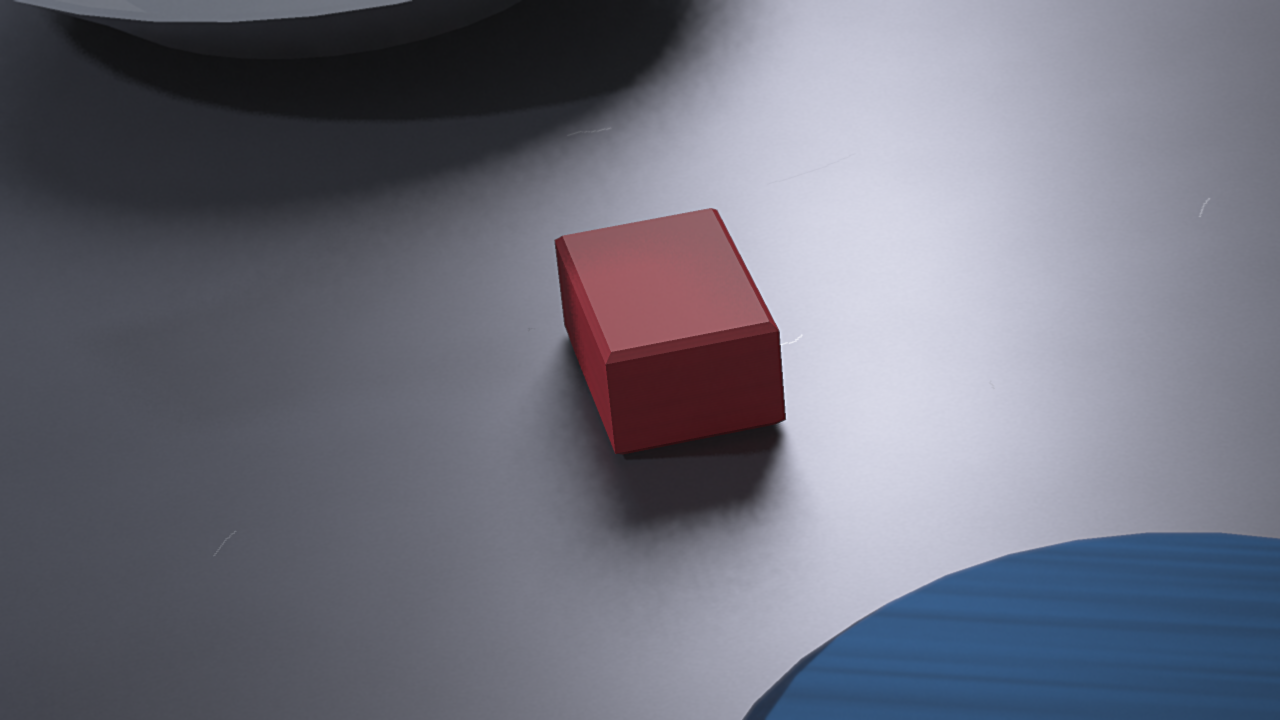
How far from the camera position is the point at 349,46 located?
1.912 feet

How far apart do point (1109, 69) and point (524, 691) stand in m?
0.195

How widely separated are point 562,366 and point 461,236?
0.047 m

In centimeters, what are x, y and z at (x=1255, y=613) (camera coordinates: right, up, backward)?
(4.8, -2.0, -24.2)

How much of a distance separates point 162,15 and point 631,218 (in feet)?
0.311

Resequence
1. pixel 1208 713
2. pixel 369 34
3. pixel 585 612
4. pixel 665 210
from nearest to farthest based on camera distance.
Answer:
pixel 1208 713 < pixel 585 612 < pixel 665 210 < pixel 369 34

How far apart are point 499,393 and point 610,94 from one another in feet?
0.326

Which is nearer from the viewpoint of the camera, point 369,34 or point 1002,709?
point 1002,709

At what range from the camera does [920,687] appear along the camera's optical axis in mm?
237

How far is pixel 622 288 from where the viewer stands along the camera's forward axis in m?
0.471

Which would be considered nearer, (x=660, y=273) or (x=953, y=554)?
(x=953, y=554)

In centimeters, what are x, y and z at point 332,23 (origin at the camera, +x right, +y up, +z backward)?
(-5.5, 6.0, -55.8)

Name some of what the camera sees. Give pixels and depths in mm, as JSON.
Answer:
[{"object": "block", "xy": [670, 331], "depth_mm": 460}]

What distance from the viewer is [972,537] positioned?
1.445 feet

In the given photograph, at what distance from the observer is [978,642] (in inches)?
9.51

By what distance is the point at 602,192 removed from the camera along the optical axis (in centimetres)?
53.5

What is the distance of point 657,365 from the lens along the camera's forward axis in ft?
1.502

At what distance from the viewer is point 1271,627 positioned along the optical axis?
240 mm
